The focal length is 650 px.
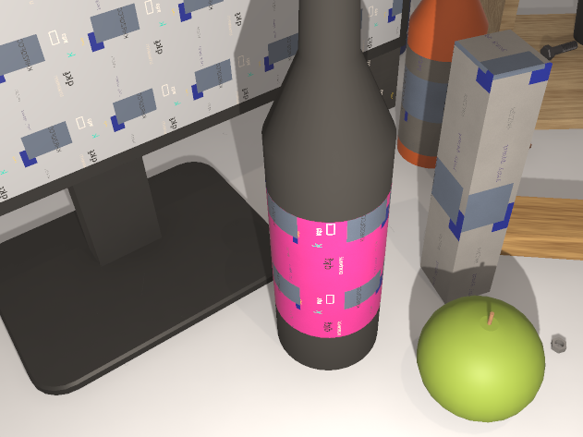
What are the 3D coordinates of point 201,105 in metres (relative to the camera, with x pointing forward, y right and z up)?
(0.485, -0.067, 0.084)

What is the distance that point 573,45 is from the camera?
73.2 centimetres

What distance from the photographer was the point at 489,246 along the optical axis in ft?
1.544

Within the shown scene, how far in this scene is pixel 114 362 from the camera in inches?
18.50

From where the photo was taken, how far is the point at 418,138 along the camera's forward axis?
0.604 meters

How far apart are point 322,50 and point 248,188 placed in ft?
1.011

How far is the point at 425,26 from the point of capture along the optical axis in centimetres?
53.2

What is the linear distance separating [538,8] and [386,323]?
0.557 metres

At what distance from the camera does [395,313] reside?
0.502 metres

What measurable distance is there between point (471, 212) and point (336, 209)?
0.125 m

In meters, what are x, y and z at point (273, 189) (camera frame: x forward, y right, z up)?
(0.371, -0.011, 0.016)

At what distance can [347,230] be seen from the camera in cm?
37.0

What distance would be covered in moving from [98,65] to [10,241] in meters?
0.218

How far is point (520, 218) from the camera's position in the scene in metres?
0.534

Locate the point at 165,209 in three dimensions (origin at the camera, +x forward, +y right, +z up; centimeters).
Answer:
(58.0, -11.2, 0.8)

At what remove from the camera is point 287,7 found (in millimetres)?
479

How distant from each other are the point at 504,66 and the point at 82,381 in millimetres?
347
